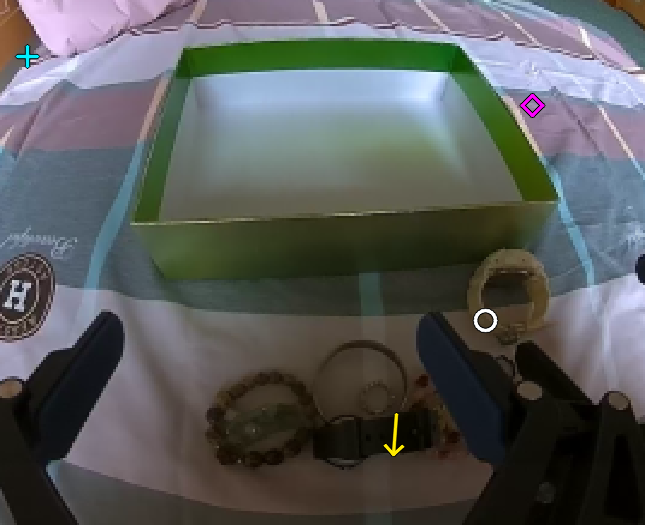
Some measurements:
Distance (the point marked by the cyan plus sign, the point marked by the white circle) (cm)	78.9
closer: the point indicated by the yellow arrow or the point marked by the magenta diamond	point indicated by the yellow arrow
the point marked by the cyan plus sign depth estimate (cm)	41.7
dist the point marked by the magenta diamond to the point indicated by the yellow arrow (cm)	42.7
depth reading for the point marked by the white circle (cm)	23.7
